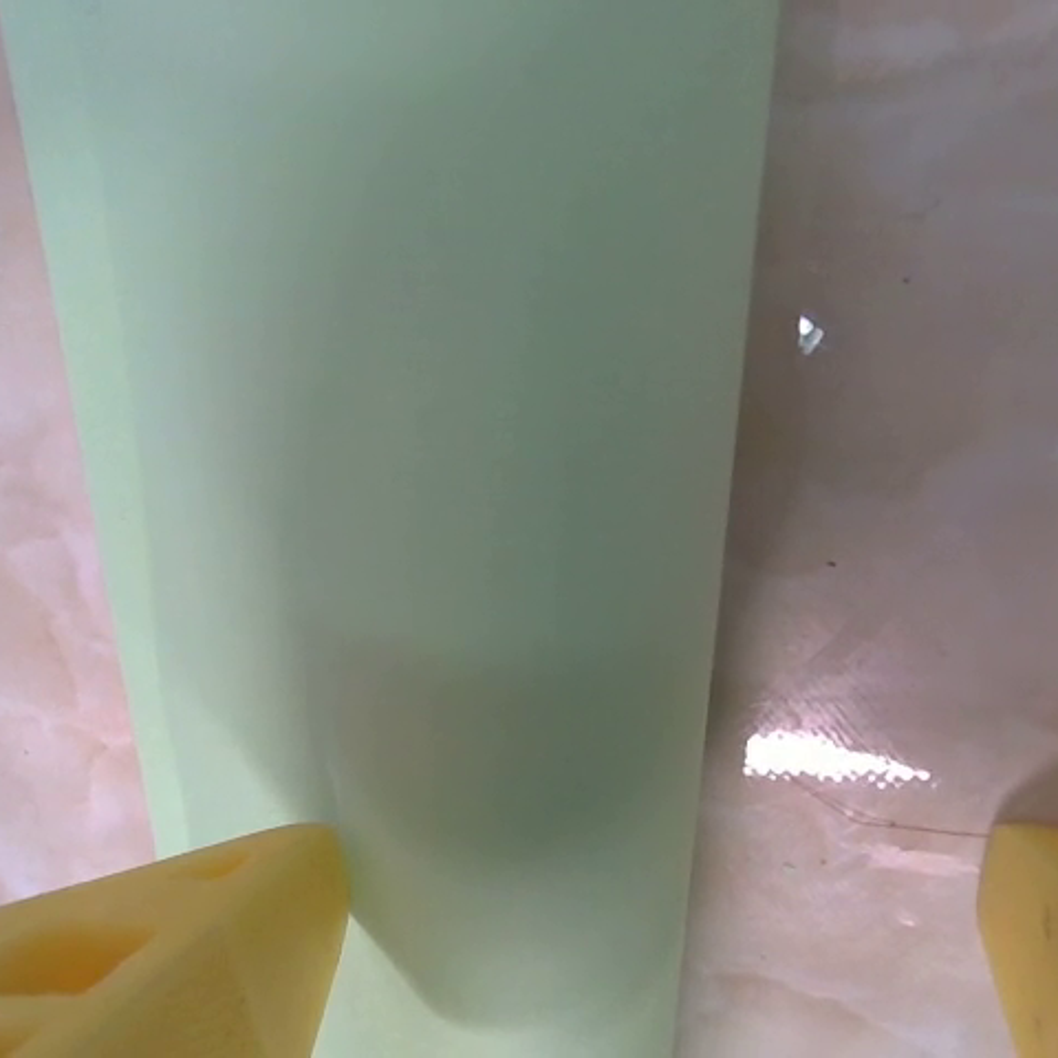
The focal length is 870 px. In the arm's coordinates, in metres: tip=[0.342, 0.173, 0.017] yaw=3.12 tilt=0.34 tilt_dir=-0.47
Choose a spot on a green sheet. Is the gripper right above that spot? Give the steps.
Green sheet: pixel (397, 263)
Where the gripper would land: (672, 852)
Gap right in the image: about -0.023 m
Gap up in the image: about 0.063 m
Image right, in the arm's axes = (cos(yaw), sin(yaw)) = (cos(3.12), sin(3.12)) = (-1.000, 0.022)
Image up, in the arm's axes = (-sin(yaw), cos(yaw)) = (-0.022, -1.000)
Move = gap right * image right + gap up * image up = -0.023 * (-1.000, 0.022) + 0.063 * (-0.022, -1.000) = (0.022, -0.064) m
Goal = tip + move = (0.342, 0.173) + (0.022, -0.064) = (0.364, 0.109) m
Distance to move = sqrt(0.022^2 + (-0.064)^2) = 0.068 m
Lined up (within 0.02 m)? 0.068 >= 0.02, so no
